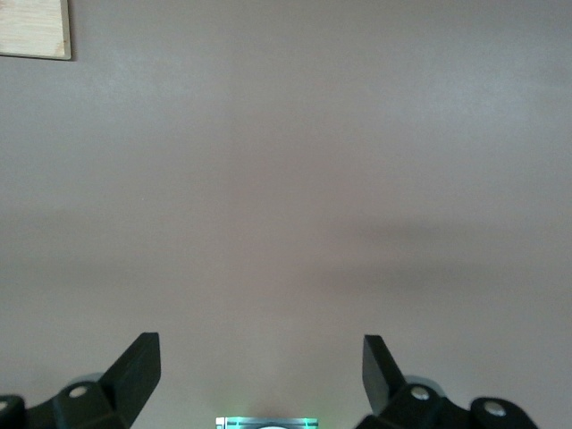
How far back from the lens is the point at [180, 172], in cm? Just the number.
54.9
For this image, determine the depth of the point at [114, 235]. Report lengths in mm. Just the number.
569
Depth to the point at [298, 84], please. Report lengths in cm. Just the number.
52.6
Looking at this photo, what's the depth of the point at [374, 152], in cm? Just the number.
55.4
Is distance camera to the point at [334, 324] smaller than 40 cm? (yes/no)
no
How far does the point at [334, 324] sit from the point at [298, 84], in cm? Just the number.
41.5
